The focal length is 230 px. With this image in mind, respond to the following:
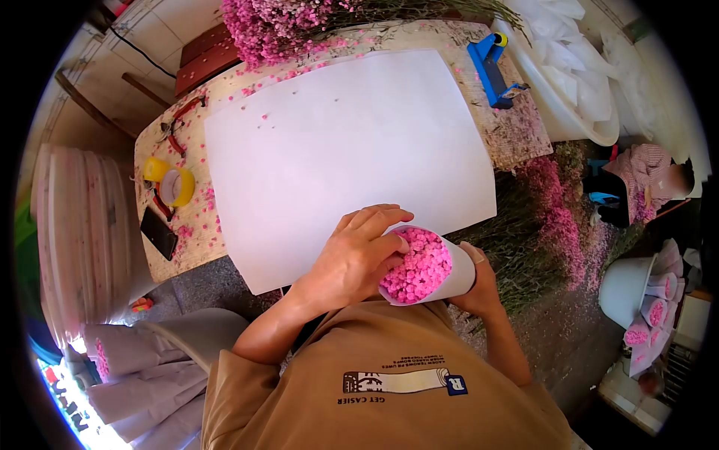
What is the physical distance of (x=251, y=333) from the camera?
290 millimetres

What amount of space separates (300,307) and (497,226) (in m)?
1.047

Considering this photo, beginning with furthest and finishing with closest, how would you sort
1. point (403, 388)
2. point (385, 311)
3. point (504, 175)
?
point (504, 175), point (385, 311), point (403, 388)

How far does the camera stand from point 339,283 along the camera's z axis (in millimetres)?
245

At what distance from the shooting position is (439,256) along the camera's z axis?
0.931ft

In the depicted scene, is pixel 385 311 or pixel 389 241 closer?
pixel 389 241

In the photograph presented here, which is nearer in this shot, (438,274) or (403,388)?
(403,388)

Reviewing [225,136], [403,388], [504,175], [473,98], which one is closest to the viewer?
[403,388]

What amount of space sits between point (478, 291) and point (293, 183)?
40.5cm

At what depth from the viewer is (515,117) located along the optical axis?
0.465m

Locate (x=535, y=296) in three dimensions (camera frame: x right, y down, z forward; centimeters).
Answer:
(99.9, 36.9, 107.3)

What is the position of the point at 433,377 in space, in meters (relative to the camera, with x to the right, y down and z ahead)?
(0.074, 0.161, 0.216)

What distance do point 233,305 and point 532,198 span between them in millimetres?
1724

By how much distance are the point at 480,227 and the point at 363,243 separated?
0.960 metres

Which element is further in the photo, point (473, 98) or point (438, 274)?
point (473, 98)

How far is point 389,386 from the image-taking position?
209 millimetres

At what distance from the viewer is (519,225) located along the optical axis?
1021mm

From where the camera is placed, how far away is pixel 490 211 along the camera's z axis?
19.22 inches

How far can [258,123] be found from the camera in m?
0.414

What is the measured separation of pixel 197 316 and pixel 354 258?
3.466 feet

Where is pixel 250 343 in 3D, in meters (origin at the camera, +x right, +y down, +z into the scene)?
(-0.174, 0.162, 0.285)

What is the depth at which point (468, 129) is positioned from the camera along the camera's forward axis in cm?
44.7

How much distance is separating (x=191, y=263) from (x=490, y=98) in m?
0.842
